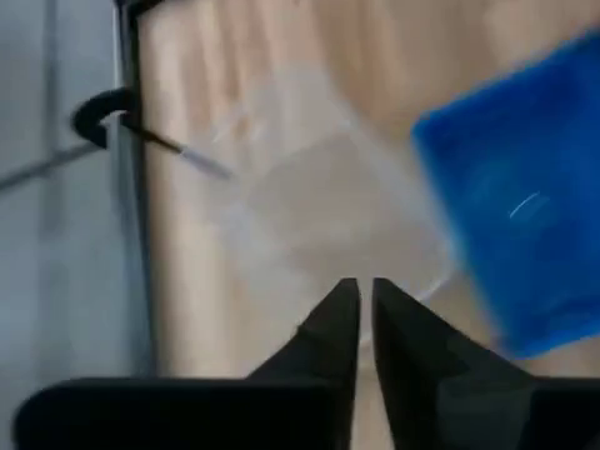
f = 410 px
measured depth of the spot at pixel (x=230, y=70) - 0.478 m
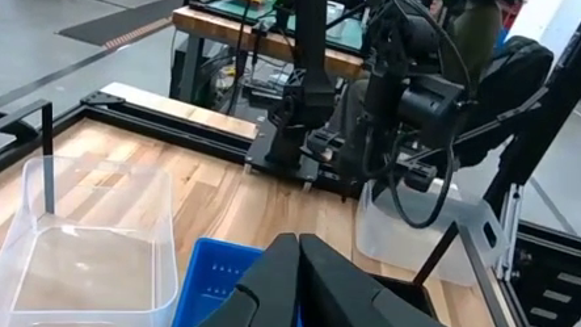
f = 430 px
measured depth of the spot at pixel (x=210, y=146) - 0.734 m
